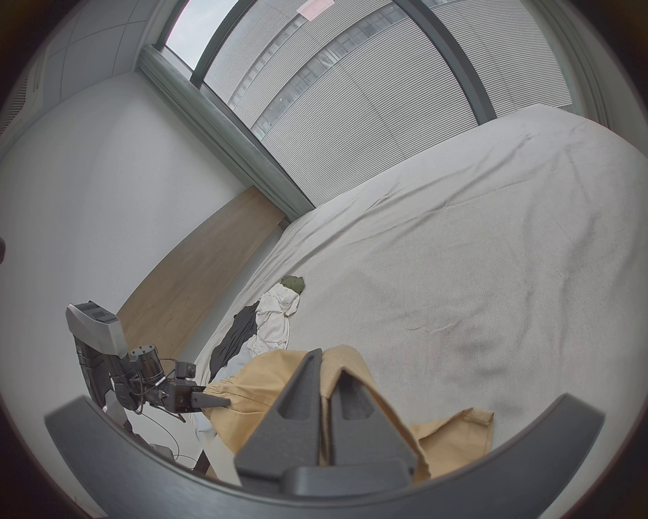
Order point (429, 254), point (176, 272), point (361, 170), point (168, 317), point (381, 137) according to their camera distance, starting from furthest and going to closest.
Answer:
point (361, 170), point (381, 137), point (176, 272), point (168, 317), point (429, 254)

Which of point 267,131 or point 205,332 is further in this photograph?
point 267,131

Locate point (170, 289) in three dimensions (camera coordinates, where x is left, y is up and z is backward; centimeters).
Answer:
(83.8, -16.3, -76.8)

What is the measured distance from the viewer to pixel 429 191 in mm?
473

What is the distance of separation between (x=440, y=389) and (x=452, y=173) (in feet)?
1.96

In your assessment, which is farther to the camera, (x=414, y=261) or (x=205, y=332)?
(x=205, y=332)

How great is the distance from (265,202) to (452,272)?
1.42 metres

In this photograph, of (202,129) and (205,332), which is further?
(202,129)

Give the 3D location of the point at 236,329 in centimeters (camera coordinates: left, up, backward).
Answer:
(32.9, -26.3, -59.7)

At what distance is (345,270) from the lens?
0.49 m

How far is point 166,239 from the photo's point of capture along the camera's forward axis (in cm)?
85.1

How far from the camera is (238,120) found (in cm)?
110.6

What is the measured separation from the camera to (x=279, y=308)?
513mm

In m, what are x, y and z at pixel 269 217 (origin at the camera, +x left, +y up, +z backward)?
(0.433, 0.340, -1.370)

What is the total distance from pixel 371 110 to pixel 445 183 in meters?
0.78

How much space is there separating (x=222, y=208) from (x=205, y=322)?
2.525 feet

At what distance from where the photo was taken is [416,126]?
0.81 metres

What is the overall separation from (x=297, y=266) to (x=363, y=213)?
336mm

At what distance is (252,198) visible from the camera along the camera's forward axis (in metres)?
1.31

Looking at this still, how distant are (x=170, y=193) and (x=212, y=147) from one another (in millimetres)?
542

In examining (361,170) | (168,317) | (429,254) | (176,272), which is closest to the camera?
(429,254)

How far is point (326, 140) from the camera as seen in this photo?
3.492 ft

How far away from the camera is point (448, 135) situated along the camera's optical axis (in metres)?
0.76
